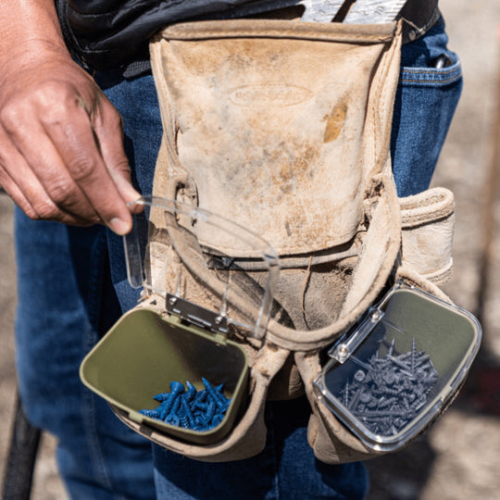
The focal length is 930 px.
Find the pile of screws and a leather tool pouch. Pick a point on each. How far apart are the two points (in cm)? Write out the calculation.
Pile of screws: pixel (390, 390), depth ≈ 58.9 cm
Leather tool pouch: pixel (291, 193), depth ≈ 58.0 cm
Gap across the image ≈ 14.0 cm
Depth gap = 58.9 − 58.0 = 0.9 cm
Total distance = √(gap across the image² + depth gap²) = √(14.0² + 0.9²) = 14.0 cm
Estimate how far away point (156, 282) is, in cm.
60.7
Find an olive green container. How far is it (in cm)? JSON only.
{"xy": [163, 364], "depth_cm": 62.8}
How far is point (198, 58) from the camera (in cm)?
57.0
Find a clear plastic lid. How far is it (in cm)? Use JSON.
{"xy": [399, 366], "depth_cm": 60.2}
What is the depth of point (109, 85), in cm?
62.3
